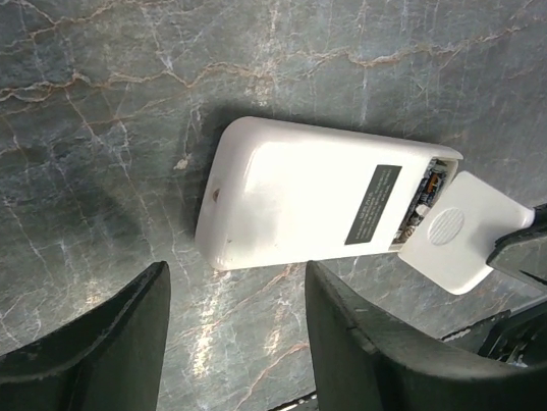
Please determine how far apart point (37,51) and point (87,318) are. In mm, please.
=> 66 mm
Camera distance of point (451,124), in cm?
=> 22.6 cm
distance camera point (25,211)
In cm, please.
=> 12.0 cm
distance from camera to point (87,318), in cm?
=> 9.2 cm
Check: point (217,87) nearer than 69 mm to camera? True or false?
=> false
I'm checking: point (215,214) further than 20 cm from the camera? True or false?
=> false
